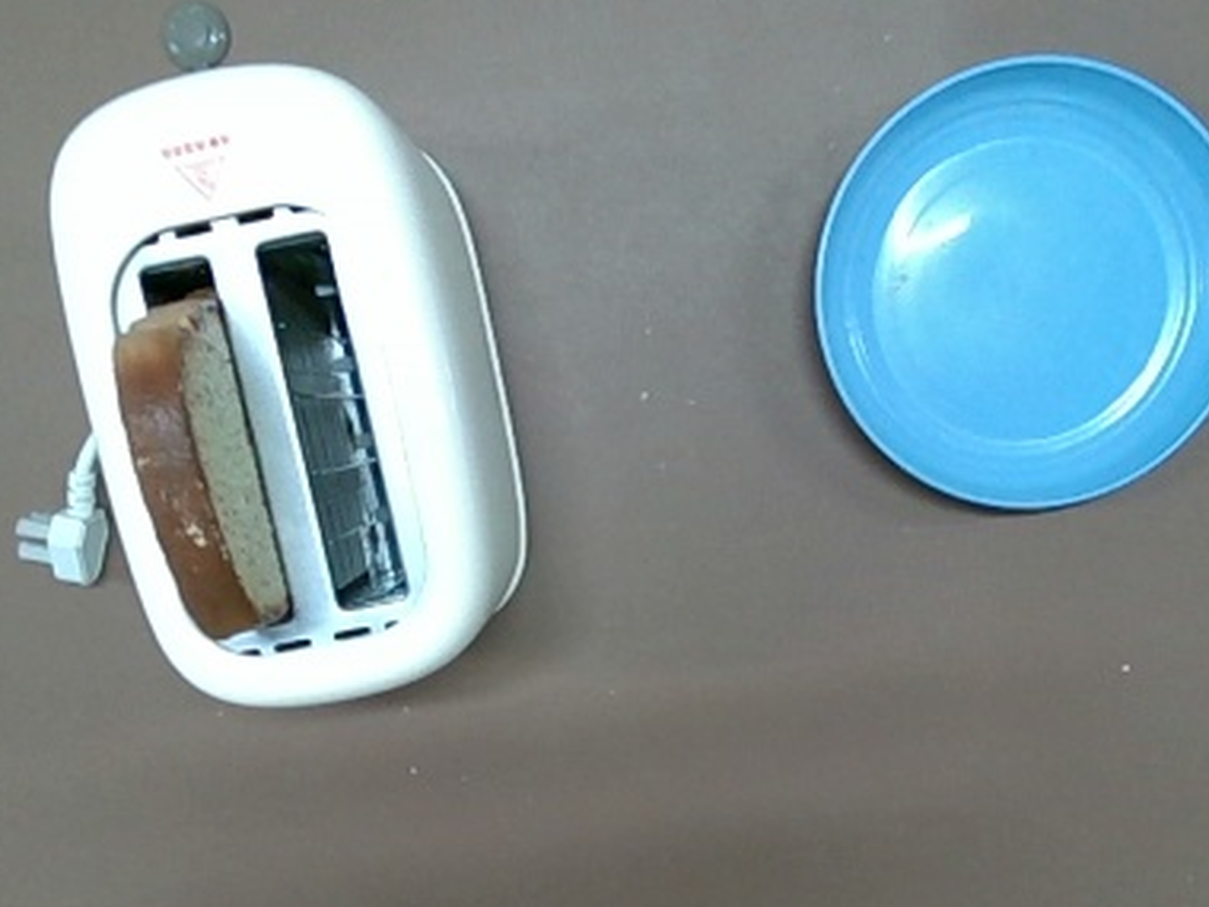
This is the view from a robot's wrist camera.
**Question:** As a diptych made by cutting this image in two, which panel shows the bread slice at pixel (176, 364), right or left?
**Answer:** Left.

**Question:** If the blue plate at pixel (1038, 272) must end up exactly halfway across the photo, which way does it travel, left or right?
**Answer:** Left.

